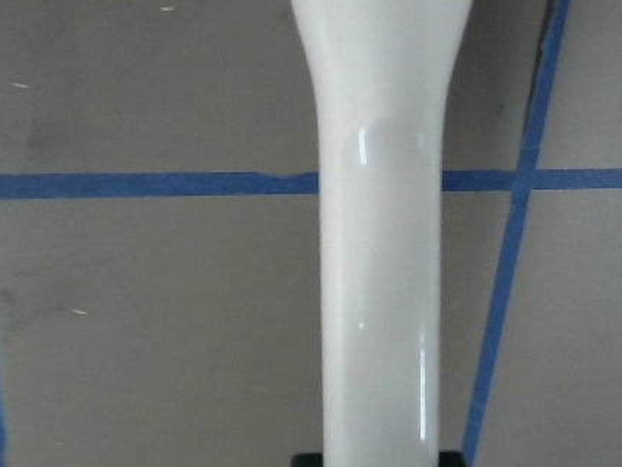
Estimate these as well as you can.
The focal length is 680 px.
the spot at pixel x=267, y=307 distance from viewpoint (meters): 0.307
3D distance between the spot at pixel x=500, y=12 and the spot at pixel x=504, y=193 (meters): 0.080
the spot at pixel x=504, y=193 distance from viewpoint (meters): 0.308
